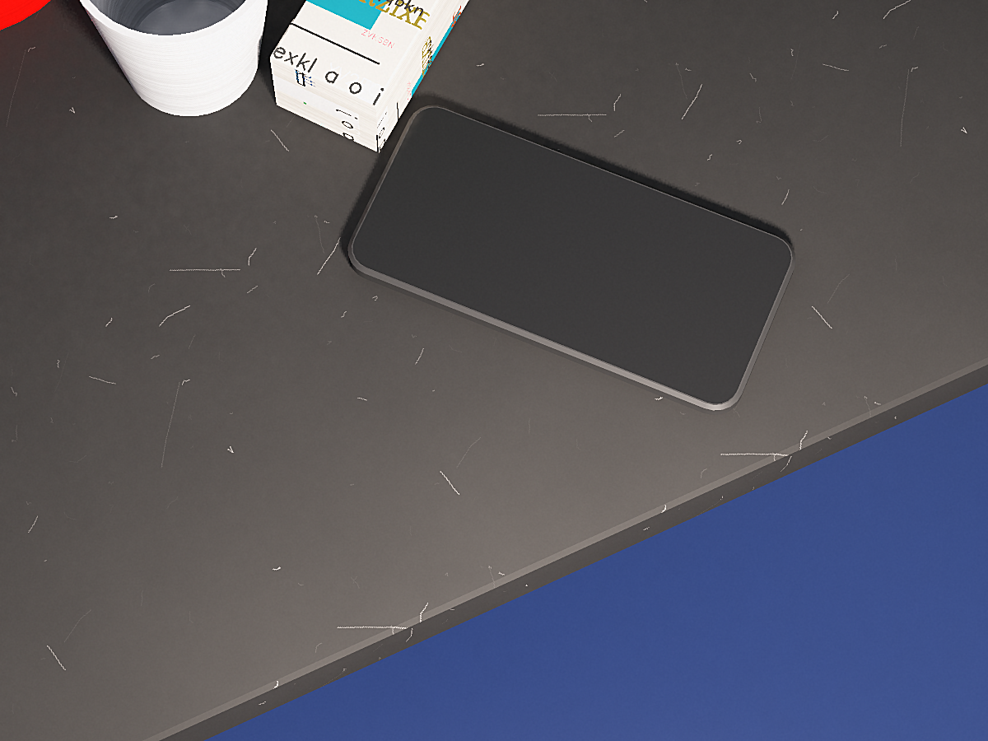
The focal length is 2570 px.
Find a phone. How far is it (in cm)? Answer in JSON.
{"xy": [573, 258], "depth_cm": 97.9}
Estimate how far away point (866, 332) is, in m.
0.98
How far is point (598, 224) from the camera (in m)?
0.98
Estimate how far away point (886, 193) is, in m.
1.00
